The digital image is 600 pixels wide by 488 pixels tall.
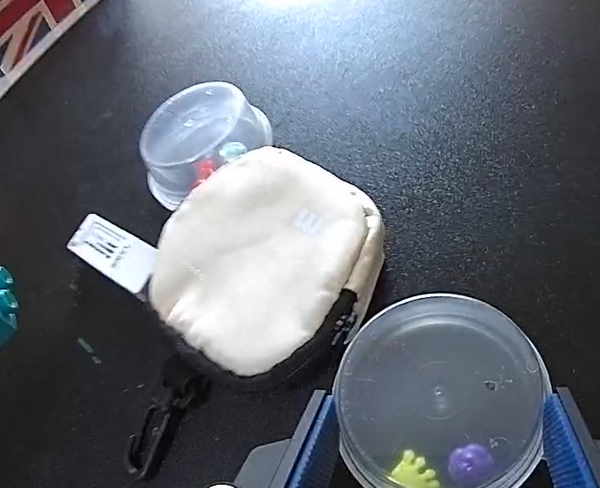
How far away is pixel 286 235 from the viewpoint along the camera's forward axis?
16.1 cm

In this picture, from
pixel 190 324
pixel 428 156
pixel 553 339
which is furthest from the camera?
pixel 428 156

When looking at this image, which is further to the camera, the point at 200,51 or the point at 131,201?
the point at 200,51

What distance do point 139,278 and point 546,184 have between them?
0.158 metres

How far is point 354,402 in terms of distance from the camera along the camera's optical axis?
113mm

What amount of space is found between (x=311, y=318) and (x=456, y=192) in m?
0.076

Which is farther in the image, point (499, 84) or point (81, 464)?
point (499, 84)

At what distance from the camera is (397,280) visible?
6.51 inches

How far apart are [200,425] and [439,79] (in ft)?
0.569

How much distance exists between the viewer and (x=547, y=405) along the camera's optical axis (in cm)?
9.9

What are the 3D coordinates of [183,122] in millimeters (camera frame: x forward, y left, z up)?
(208, 52, 51)

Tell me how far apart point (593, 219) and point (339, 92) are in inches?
4.99

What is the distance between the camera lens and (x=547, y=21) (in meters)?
0.219

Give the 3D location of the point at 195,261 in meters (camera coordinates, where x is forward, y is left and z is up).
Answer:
(0.172, 0.037, -0.006)

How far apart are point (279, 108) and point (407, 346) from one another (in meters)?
0.151

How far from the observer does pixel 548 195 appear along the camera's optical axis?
16.5 centimetres

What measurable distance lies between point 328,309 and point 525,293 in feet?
0.210

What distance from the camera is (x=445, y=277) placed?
161 mm

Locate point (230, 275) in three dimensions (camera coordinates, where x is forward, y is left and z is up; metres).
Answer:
(0.163, 0.023, -0.010)

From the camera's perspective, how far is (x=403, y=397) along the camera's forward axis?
0.356 feet

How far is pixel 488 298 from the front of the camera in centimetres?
15.2

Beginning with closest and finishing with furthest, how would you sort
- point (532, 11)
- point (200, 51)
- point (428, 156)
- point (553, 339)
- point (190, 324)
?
point (553, 339), point (190, 324), point (428, 156), point (532, 11), point (200, 51)

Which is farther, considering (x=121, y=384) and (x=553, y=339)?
(x=121, y=384)
